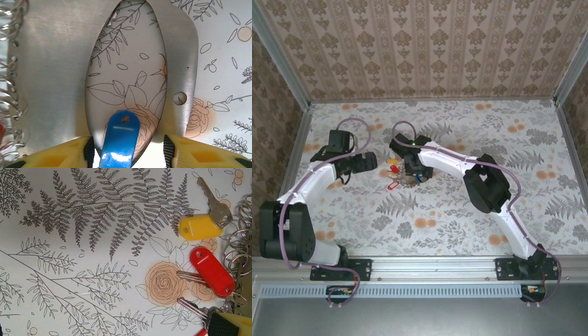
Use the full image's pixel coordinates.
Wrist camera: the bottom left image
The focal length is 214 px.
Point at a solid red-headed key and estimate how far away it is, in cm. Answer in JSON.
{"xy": [212, 270], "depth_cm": 19.0}
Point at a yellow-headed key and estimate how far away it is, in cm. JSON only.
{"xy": [200, 227], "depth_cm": 19.5}
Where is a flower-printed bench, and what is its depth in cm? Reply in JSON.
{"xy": [6, 251], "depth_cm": 17.5}
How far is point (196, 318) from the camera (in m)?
0.20
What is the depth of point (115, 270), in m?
0.19
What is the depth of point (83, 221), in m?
0.19
